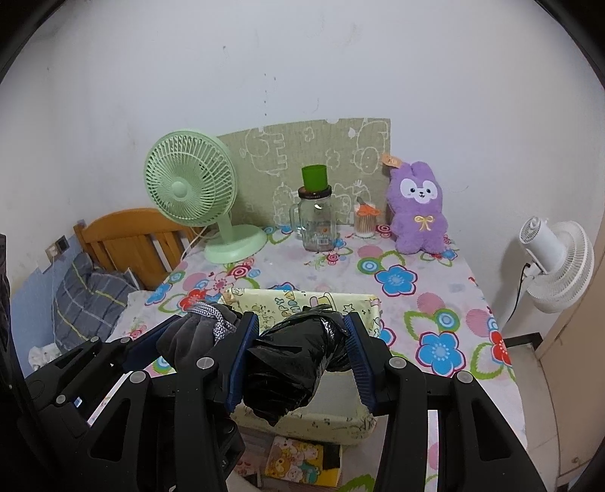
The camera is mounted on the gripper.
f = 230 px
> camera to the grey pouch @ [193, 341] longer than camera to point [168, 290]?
Nope.
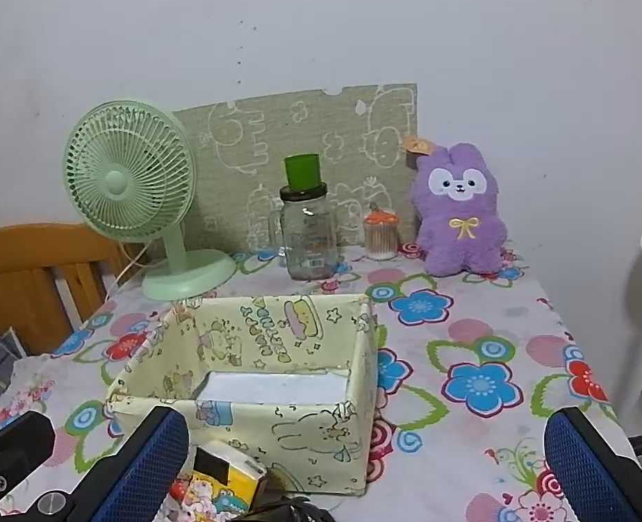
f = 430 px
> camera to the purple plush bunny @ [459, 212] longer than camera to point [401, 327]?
Yep.
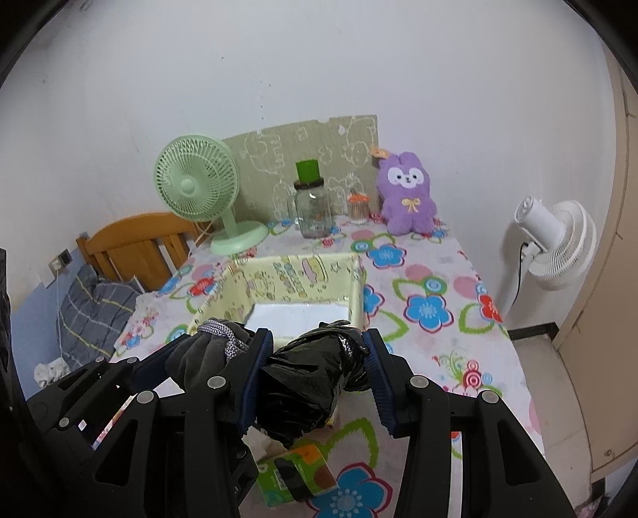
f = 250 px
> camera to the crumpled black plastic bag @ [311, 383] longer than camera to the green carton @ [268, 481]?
Nope.
